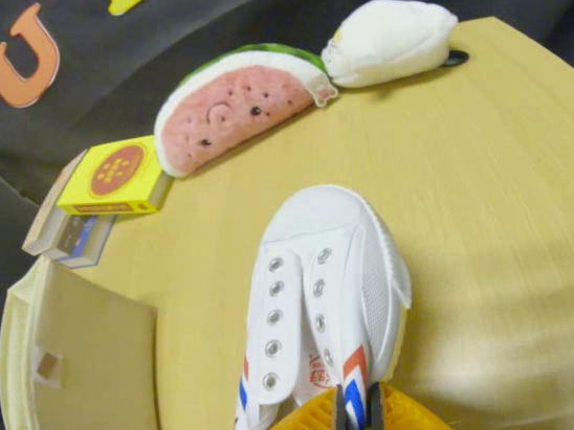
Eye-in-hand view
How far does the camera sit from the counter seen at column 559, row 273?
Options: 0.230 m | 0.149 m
0.149 m
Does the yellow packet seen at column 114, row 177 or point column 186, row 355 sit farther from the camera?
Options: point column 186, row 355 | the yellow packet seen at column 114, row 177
the yellow packet seen at column 114, row 177
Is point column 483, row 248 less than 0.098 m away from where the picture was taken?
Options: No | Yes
No
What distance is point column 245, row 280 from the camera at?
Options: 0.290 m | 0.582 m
0.290 m
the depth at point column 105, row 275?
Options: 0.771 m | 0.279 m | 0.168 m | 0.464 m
0.464 m
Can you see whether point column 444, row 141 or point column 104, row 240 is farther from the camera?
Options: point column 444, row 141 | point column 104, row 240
point column 104, row 240
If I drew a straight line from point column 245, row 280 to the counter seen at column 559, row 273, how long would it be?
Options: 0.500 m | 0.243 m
0.243 m
